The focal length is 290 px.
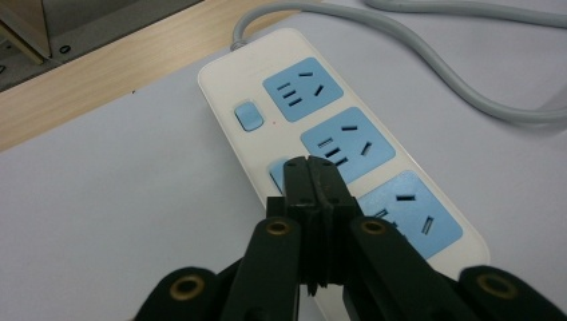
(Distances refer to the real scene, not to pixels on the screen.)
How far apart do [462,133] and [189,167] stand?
165 millimetres

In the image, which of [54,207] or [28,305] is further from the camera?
[54,207]

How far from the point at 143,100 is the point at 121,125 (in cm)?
2.3

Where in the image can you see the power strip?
(334, 161)

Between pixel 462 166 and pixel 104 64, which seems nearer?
pixel 462 166

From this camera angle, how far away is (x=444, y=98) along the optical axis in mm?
181

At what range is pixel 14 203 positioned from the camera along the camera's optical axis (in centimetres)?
18.3

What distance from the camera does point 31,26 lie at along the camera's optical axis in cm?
125.6

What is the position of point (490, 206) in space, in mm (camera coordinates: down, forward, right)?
(24, 149, 107)

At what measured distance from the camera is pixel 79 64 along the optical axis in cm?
27.2

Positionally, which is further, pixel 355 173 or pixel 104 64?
pixel 104 64

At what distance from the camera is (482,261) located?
11.0 cm

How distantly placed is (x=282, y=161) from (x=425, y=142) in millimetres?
89

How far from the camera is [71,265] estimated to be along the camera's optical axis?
0.160 meters

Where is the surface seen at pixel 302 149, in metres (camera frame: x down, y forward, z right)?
(-0.006, 0.142, 0.009)

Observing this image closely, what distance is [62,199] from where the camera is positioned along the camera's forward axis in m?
0.180

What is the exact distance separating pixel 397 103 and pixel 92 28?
1605 mm

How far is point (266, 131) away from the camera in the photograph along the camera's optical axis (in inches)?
5.88
